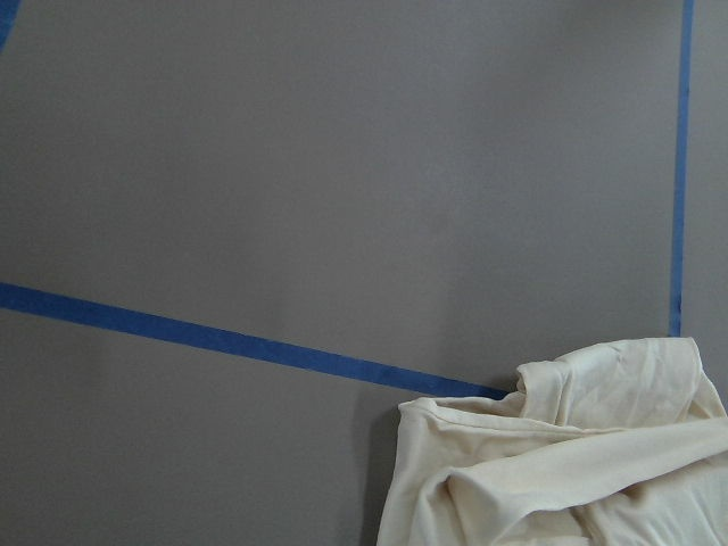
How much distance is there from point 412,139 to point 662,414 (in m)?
0.212

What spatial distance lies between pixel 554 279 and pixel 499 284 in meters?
0.038

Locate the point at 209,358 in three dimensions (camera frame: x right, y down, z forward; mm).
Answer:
(-68, 37, 233)

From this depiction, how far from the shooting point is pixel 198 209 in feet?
0.791

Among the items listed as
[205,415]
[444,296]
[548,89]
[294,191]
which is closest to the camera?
[205,415]

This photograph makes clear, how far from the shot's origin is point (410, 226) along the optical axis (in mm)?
278

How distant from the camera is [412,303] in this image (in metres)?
0.272

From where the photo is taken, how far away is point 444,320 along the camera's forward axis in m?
0.277

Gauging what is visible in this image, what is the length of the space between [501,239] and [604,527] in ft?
0.515

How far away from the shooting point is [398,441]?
0.254m

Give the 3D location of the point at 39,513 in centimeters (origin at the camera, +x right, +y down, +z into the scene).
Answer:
(-12.6, 9.2, 20.3)

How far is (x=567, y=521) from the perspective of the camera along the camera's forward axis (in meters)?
0.262

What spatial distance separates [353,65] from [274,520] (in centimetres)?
22.7

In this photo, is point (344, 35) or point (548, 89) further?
point (548, 89)

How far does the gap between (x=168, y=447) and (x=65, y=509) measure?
1.69 inches

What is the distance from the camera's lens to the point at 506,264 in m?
0.296

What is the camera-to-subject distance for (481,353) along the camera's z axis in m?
0.283

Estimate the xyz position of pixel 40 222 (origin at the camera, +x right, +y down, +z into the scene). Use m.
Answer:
(-0.134, -0.022, 0.218)

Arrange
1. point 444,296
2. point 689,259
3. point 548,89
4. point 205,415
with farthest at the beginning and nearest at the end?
1. point 689,259
2. point 548,89
3. point 444,296
4. point 205,415

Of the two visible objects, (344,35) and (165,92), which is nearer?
(165,92)

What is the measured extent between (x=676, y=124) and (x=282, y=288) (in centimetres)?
29.7

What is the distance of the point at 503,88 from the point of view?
0.313m

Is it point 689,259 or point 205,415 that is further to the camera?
point 689,259
